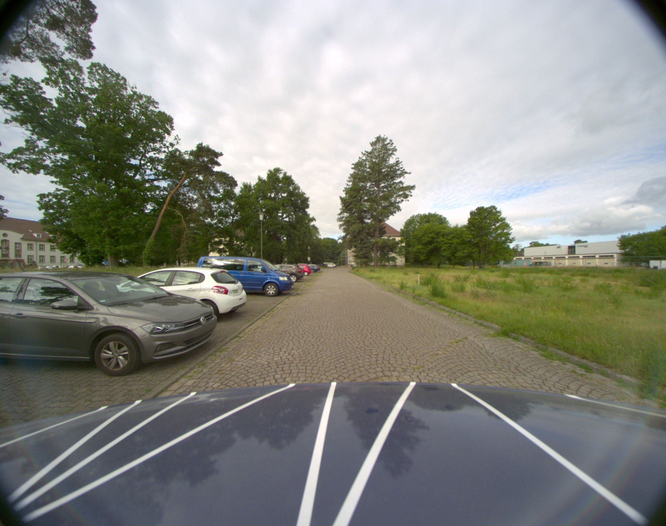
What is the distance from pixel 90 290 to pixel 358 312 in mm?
6412

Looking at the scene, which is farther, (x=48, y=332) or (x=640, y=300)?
(x=640, y=300)

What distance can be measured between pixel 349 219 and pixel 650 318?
151 ft

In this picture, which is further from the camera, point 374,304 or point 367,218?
point 367,218

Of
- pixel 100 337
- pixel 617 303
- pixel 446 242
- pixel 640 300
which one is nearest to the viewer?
pixel 100 337

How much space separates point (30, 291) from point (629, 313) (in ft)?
47.3

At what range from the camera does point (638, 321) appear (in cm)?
646

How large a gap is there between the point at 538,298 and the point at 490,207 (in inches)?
1461

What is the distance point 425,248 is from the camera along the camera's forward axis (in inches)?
2233

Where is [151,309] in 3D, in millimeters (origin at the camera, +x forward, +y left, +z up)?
(4116, 3217, -764)

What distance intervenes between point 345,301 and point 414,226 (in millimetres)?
69150

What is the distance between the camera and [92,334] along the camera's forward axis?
326 centimetres

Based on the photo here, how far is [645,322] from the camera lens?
6.45 metres

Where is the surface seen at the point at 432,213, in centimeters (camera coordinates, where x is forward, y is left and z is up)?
(7634, -3202, 1710)

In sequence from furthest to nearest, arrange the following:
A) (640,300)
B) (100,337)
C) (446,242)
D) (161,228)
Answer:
1. (446,242)
2. (161,228)
3. (640,300)
4. (100,337)

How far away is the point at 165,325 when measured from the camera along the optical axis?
3.63 m

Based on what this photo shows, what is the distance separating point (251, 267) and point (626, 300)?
16.0 meters

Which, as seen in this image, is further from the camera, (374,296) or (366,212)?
(366,212)

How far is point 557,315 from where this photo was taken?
22.1ft

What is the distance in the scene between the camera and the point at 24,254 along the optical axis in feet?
239

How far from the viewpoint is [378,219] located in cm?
5196

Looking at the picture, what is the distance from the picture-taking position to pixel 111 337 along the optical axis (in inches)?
127

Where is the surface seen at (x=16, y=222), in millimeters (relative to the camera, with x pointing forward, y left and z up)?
(75164, 102236, 13742)
